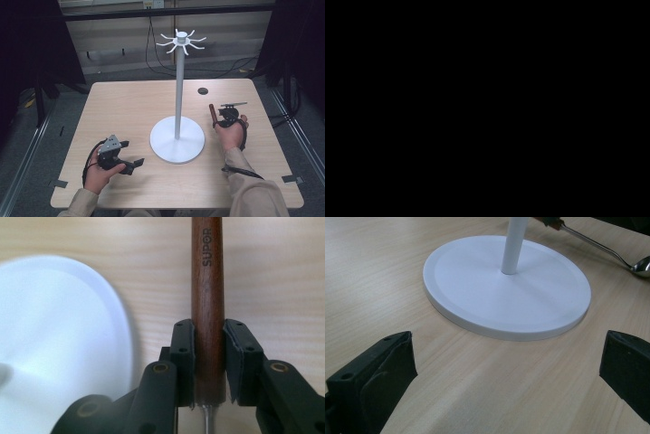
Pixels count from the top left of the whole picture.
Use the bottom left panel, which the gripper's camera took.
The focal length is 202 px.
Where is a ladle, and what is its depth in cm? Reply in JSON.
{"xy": [207, 306], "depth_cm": 9.3}
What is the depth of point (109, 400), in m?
0.060
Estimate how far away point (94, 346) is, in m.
0.141
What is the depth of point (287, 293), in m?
0.144
